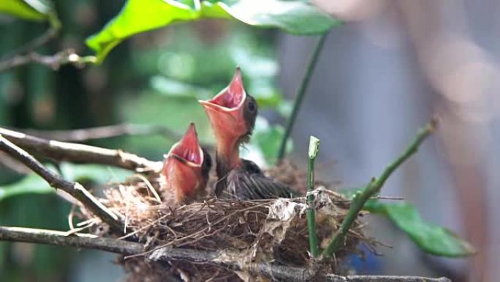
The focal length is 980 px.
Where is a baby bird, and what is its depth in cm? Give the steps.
Pixel: (229, 139)
Edge pixels: (237, 67), (251, 198)
Size in the image = √((251 − 237)² + (198 − 67)²) = 132 px
Actual size ≈ 5.8 cm
Distance = focal length × actual size / size in the image = 980 × 5.8 / 132 = 43.1 cm
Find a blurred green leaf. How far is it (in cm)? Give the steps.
Pixel: (419, 228)
Edge pixels: (342, 192), (471, 255)
Size in the image = √((471 − 342)² + (255 − 192)²) = 144 px
Actual size ≈ 6.6 cm
Distance = focal length × actual size / size in the image = 980 × 6.6 / 144 = 44.9 cm
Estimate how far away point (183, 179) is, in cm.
43.3
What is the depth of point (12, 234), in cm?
36.8
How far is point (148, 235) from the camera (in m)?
0.389
